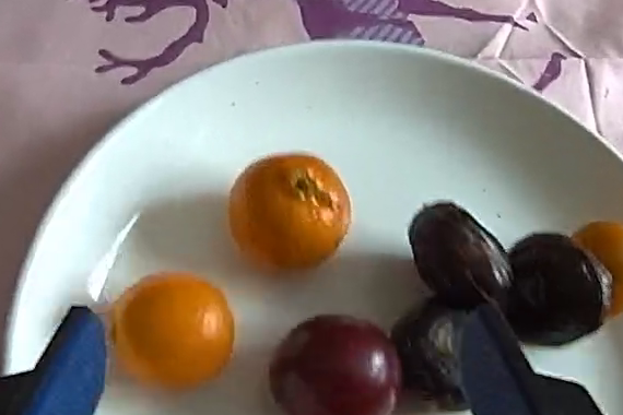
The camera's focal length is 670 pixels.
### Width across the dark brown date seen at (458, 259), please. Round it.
0.03 metres

